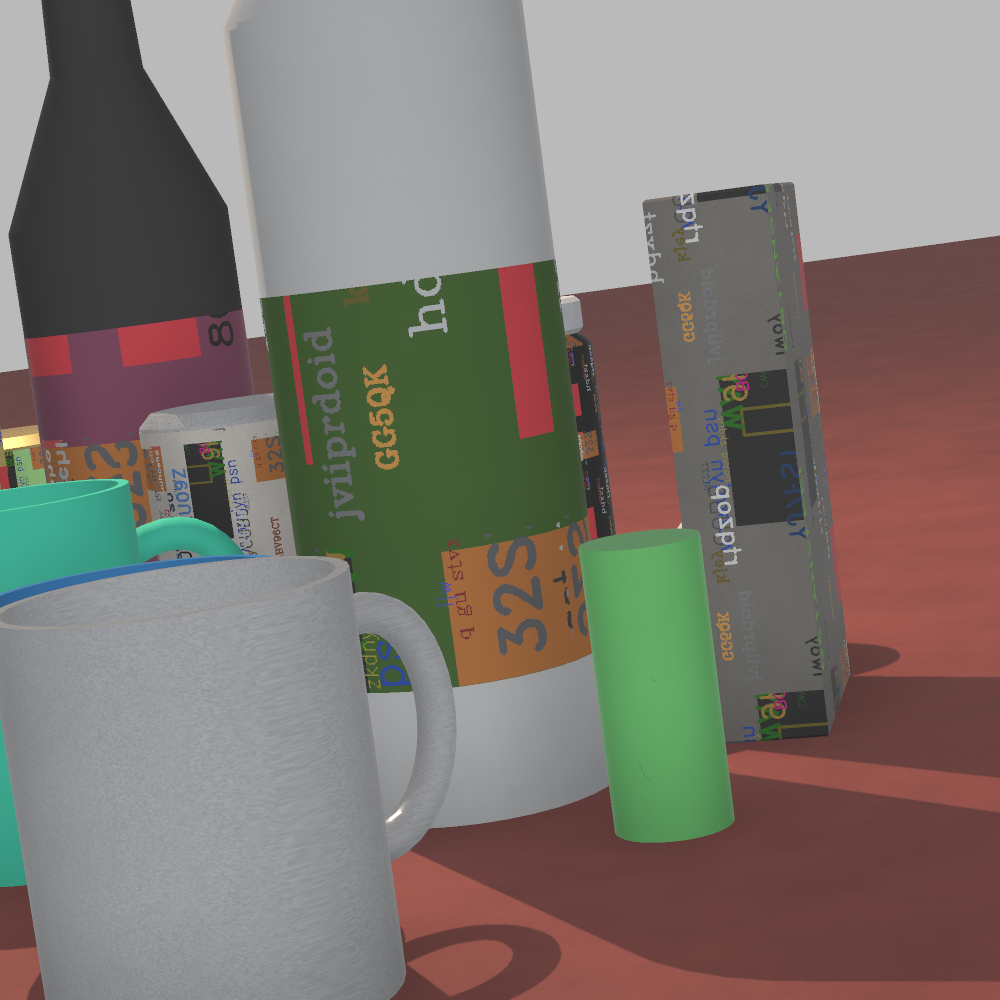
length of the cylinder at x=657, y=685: 3.3 in
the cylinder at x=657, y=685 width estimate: 1.3 in
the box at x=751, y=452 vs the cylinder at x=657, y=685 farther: the box
